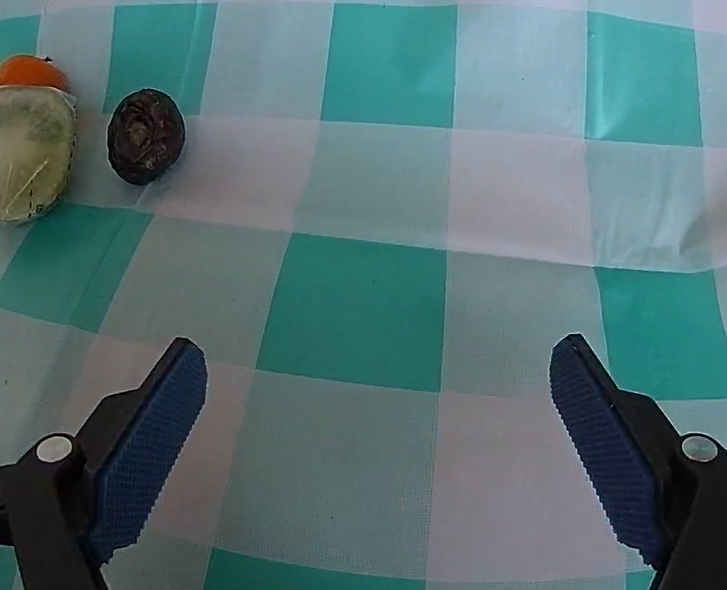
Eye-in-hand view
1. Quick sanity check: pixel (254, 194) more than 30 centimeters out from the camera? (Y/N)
N
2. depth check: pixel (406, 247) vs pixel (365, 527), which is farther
pixel (406, 247)
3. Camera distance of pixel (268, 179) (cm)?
19.9 centimeters
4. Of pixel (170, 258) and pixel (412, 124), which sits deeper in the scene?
pixel (412, 124)
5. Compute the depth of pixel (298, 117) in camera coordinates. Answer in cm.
21.0 centimeters
